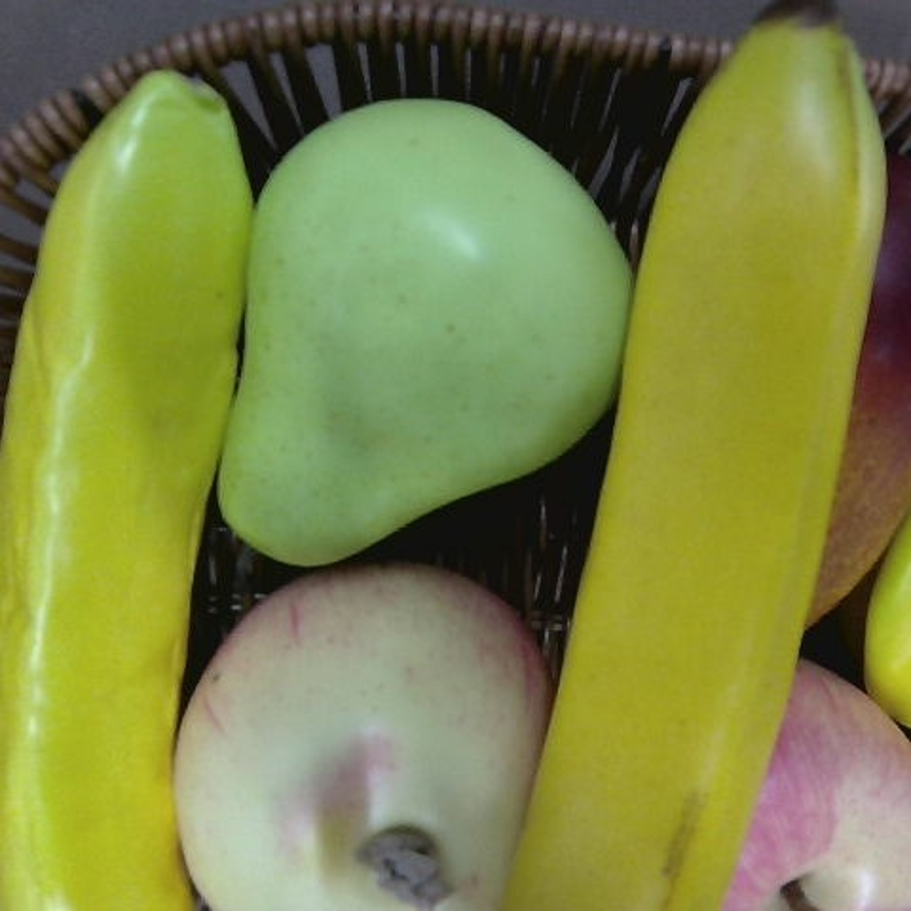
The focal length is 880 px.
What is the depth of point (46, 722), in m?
0.160
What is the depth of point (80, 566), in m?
0.156
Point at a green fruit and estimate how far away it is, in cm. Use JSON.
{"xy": [439, 295], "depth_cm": 13.1}
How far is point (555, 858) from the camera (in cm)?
14.8
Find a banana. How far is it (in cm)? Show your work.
Pixel: (767, 217)
Opposite edges: (611, 444), (832, 491)
Span in the image = sqrt((832 - 611)^2 + (491 - 444)^2) = 226 px
Actual span ≈ 3.5 cm
Depth = focal length * actual span / span in the image = 880 * 3.5 / 226 = 13.6 cm
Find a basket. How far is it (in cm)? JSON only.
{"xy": [604, 95], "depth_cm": 17.0}
